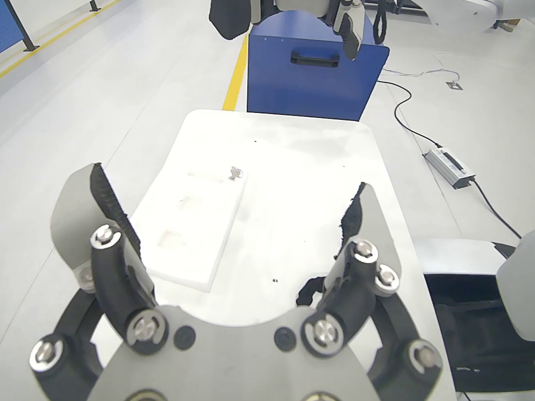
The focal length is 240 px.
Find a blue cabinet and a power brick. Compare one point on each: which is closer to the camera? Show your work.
Blue cabinet: at (314, 70), depth: about 72.8 cm
Power brick: at (449, 166), depth: about 134.9 cm
Depths: 72.8 < 134.9
Closer to the camera: blue cabinet
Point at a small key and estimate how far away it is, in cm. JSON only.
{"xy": [235, 174], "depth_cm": 57.4}
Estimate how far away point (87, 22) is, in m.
3.236
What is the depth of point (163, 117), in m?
1.780
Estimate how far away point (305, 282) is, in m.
0.437
